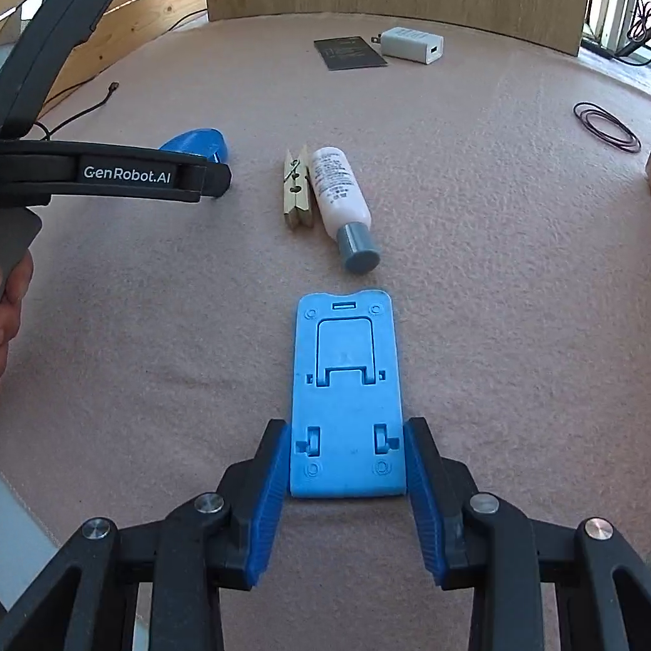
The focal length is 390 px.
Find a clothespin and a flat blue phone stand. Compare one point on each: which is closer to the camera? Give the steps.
Clothespin: at (296, 186), depth ≈ 17.8 cm
Flat blue phone stand: at (345, 392), depth ≈ 12.7 cm
Comparison: 12.7 < 17.8
Closer: flat blue phone stand
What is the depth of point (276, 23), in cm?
38.5
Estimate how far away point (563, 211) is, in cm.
17.4
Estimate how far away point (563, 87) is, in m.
0.25
